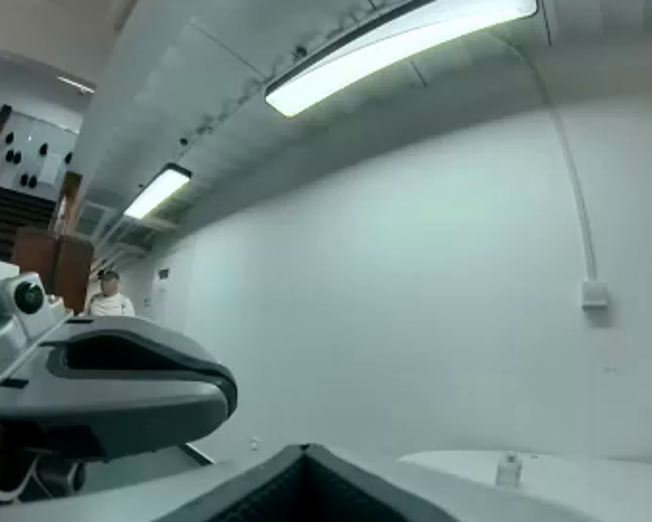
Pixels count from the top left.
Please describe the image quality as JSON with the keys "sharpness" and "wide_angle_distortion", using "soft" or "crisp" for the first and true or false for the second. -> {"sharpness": "soft", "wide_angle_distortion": true}
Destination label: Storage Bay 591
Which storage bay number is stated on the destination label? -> The destination label states storage bay number 591.
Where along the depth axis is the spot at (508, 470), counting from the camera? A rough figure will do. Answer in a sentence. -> The distance from the camera to the spot at (508, 470) is 0.6 m.
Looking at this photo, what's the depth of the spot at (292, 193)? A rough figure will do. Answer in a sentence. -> As far as I can tell, the spot at (292, 193) is 2.1 m from the camera.
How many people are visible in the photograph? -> One person is visible in the photograph.
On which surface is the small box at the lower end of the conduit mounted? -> On the white wall.
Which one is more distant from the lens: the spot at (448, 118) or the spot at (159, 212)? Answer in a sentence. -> Between the spot at (448, 118) and the spot at (159, 212), the greater distance from the camera belongs to the spot at (159, 212).
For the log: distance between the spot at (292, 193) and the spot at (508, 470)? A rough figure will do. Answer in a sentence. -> The real-world distance between the spot at (292, 193) and the spot at (508, 470) is approximately 2.0 m.
